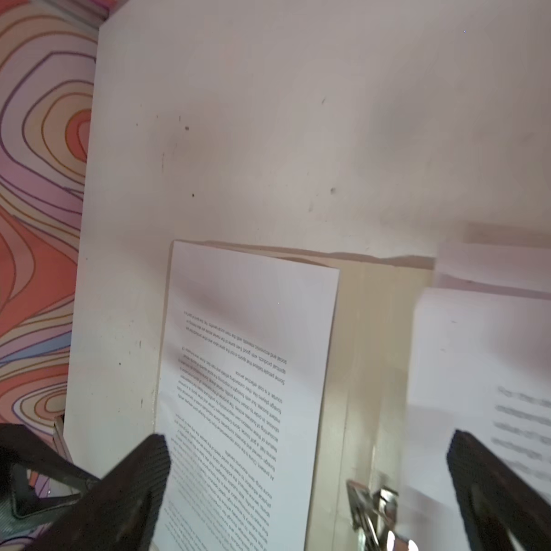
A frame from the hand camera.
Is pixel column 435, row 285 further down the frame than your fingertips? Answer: no
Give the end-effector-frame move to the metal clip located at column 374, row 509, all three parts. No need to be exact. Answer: right: 4 cm, down: 9 cm, forward: 3 cm
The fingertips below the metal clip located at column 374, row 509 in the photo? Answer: no
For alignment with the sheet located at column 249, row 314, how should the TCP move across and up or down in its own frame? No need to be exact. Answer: left: 4 cm, down: 4 cm
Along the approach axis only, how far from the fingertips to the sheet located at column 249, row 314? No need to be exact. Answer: 14 cm
